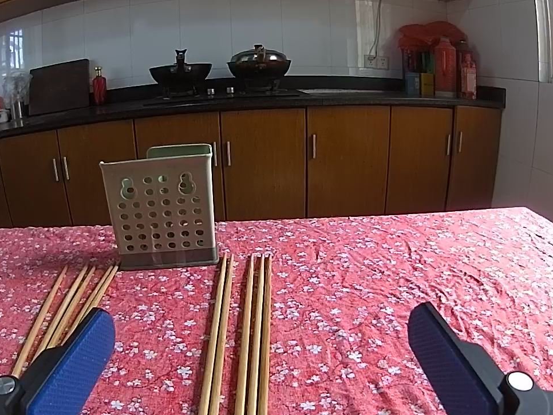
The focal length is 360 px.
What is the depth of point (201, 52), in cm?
189.5
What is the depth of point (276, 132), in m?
1.543
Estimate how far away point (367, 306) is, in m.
0.353
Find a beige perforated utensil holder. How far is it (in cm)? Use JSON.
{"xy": [165, 213], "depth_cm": 41.6}
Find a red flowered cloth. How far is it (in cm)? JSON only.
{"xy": [434, 292], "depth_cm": 36.4}
